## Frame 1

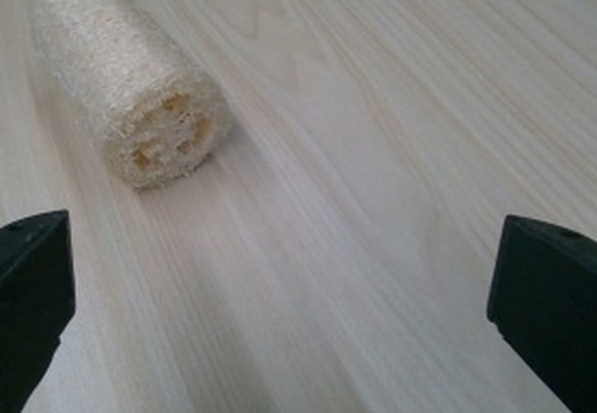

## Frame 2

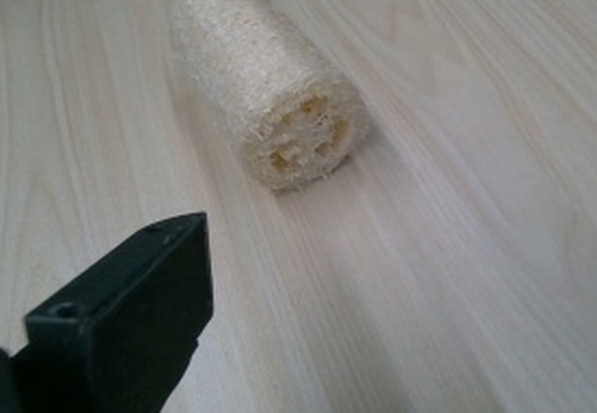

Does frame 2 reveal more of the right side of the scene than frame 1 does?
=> no
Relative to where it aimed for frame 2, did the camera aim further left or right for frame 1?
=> right
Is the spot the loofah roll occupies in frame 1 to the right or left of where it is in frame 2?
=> left
